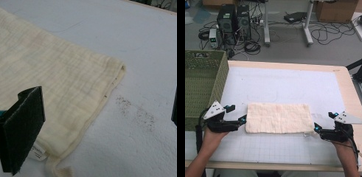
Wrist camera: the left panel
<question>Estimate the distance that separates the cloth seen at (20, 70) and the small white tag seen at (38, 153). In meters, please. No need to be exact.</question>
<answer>0.12 m.</answer>
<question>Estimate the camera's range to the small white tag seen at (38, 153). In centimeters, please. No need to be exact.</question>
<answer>14 cm.</answer>
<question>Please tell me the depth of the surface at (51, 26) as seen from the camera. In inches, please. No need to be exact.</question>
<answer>12 in.</answer>
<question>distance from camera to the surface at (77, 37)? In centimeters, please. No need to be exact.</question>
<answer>28 cm.</answer>
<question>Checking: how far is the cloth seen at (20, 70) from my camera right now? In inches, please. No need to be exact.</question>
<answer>9 in.</answer>
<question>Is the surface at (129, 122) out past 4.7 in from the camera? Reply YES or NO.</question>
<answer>YES.</answer>
